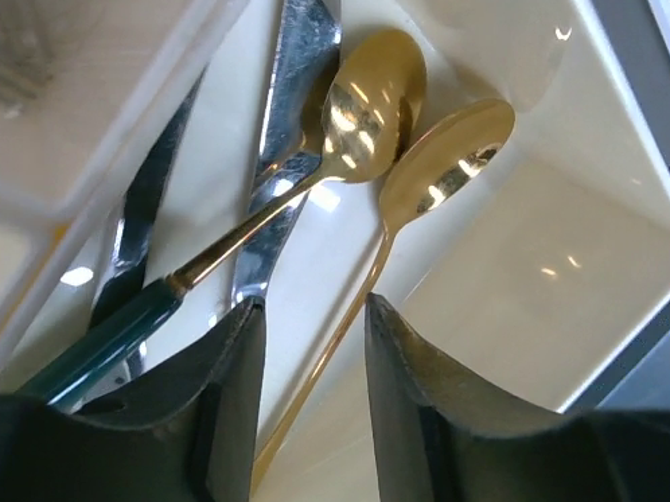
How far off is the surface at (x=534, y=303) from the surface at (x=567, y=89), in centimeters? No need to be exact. Looks like 9 cm.
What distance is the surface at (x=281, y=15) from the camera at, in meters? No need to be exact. The surface at (x=281, y=15) sits about 0.13 m away.
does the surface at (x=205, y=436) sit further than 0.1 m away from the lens No
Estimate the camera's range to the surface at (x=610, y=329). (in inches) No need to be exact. The depth is 7 in.
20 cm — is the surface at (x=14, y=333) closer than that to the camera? Yes
